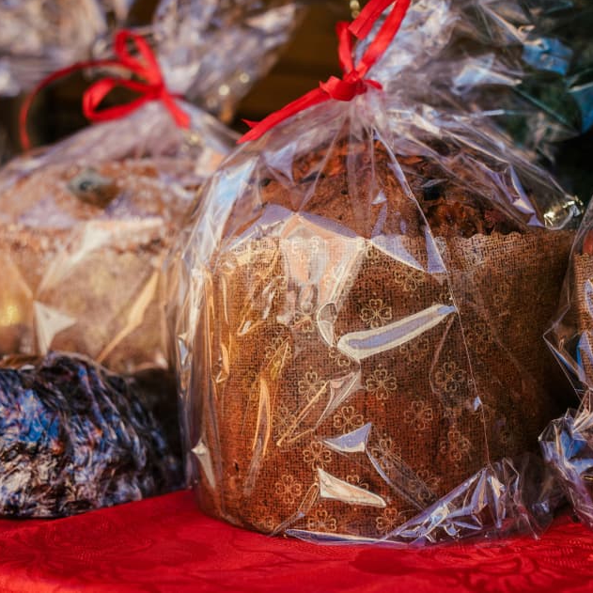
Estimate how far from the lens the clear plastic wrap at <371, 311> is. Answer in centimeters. Depth: 61.8 centimeters.
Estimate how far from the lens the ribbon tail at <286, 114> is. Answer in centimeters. Depth: 68.5 centimeters.
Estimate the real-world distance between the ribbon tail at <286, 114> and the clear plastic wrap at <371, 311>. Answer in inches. Just about 4.5 inches.
